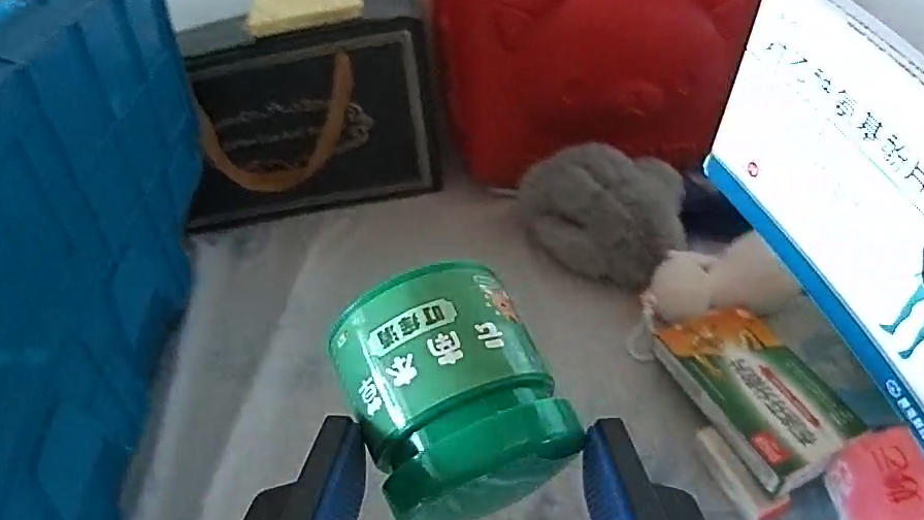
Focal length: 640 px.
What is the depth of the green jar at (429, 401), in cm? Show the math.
Actual size ≈ 3.6 cm
Edges: (365, 434), (536, 348)
Size in the image = √((536 - 365)² + (434 - 348)²) = 191 px
Distance = focal length · actual size / size in the image = 640 · 3.6 / 191 = 12.1 cm
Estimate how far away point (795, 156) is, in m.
0.15
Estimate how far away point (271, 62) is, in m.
0.51
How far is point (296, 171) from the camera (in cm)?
56.1
